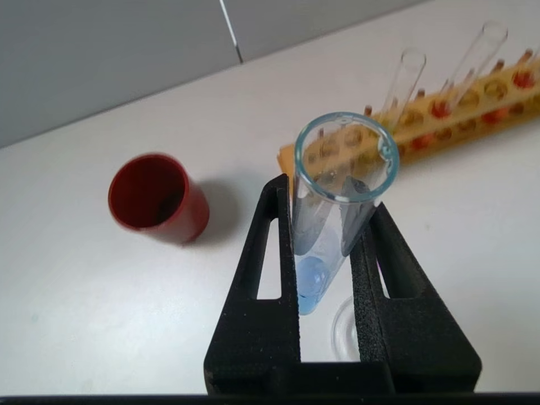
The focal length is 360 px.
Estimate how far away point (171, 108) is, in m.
0.490
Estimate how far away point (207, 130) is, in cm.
47.3
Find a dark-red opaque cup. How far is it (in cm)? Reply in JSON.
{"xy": [157, 200], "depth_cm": 43.0}
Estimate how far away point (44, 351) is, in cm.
40.3
